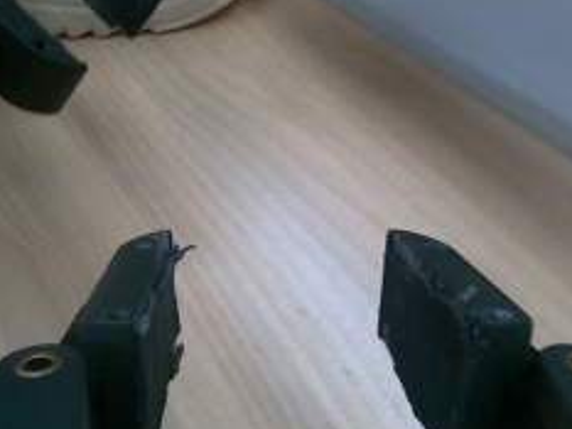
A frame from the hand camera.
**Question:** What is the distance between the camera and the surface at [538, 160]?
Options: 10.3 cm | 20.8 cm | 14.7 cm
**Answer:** 20.8 cm

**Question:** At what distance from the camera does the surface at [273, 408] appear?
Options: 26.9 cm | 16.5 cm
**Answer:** 16.5 cm

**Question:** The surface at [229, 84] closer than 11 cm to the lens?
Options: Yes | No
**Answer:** No

